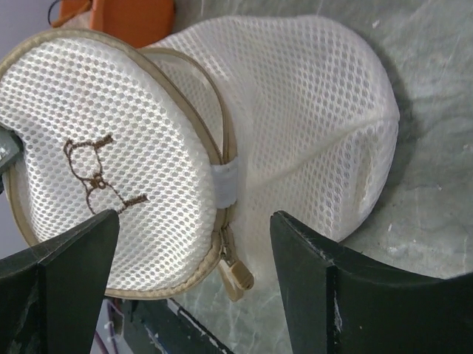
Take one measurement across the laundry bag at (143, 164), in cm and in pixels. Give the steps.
Physical size ~ 23.4 cm
Edges: (5, 174), (394, 147)
Apparent size = sqrt((394 - 5)**2 + (174 - 147)**2) = 390 px
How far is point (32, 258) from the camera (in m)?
0.087
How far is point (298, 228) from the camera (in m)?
0.111
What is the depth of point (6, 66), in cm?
17.6
